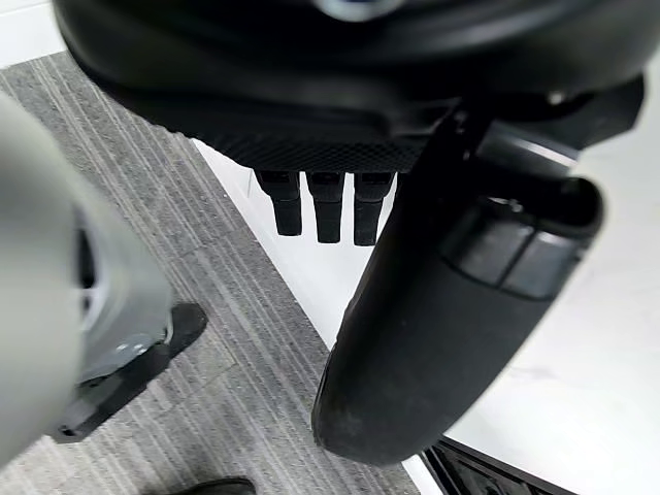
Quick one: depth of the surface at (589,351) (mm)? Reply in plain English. The distance between the lens and the surface at (589,351) is 167 millimetres.
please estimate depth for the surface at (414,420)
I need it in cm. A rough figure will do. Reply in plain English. The surface at (414,420) appears at a camera distance of 7 centimetres.
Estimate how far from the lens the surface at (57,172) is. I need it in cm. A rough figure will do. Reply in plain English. The camera sees the surface at (57,172) at a depth of 10 centimetres.
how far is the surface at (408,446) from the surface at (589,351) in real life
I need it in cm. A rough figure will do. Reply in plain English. Going straight from the surface at (589,351) to the surface at (408,446) covers 15 centimetres.
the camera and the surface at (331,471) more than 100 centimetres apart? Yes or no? no
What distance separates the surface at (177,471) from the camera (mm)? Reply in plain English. The distance between the lens and the surface at (177,471) is 519 millimetres.
